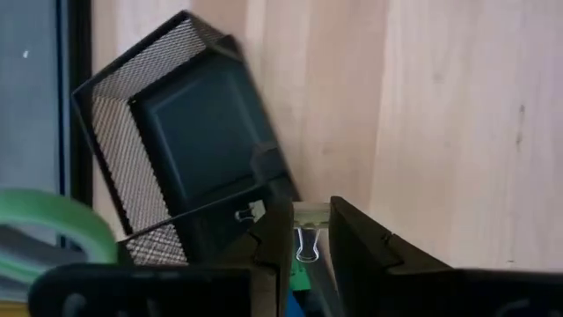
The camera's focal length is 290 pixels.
How far from the camera would you say pixel (69, 98) is? Give it in cm.
23.8 cm

What's the camera's distance to pixel (420, 16)? Give it in cm.
16.4 cm

Estimate the distance from the camera to pixel (248, 148). Give it in cm.
20.1 cm

